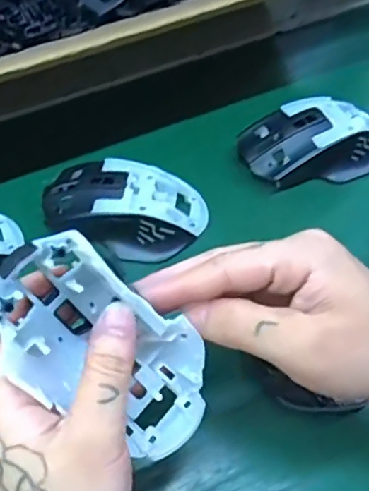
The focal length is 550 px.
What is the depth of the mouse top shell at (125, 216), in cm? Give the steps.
Edges: (53, 180), (198, 237)
Physical size ≈ 11.0 cm
Apparent size = √((198 - 53)² + (237 - 180)²) = 156 px
Distance = focal length · physical size / apparent size = 550 · 11.0 / 156 = 38.8 cm
